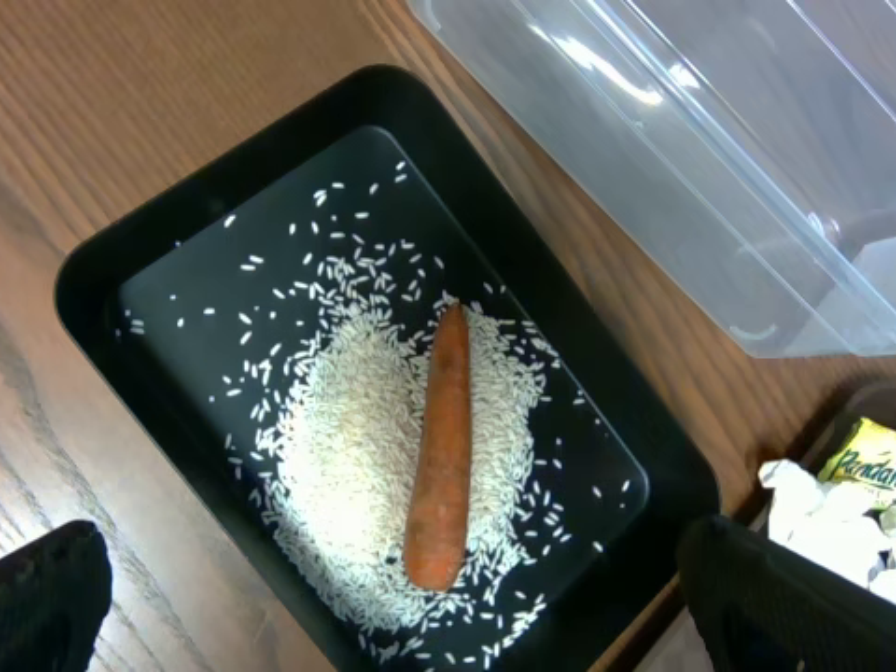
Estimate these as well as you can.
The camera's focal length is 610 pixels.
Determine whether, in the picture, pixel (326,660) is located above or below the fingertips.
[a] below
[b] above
[a] below
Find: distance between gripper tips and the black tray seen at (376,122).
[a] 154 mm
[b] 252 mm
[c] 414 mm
[b] 252 mm
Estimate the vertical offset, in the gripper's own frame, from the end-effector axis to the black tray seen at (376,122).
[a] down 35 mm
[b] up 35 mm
[b] up 35 mm
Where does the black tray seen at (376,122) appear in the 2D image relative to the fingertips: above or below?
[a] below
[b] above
[b] above
